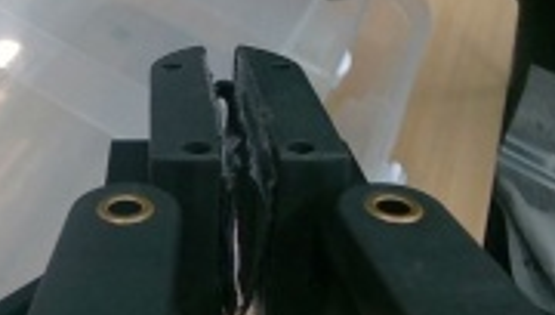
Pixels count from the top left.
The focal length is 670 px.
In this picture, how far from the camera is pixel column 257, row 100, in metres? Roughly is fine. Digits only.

0.10

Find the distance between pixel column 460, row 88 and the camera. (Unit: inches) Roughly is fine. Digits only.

20

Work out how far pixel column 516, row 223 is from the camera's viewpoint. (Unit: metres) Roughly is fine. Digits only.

0.52

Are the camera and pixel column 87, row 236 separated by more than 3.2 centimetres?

yep

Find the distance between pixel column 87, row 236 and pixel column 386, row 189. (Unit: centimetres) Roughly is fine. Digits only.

3

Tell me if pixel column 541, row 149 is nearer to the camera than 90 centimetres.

nope

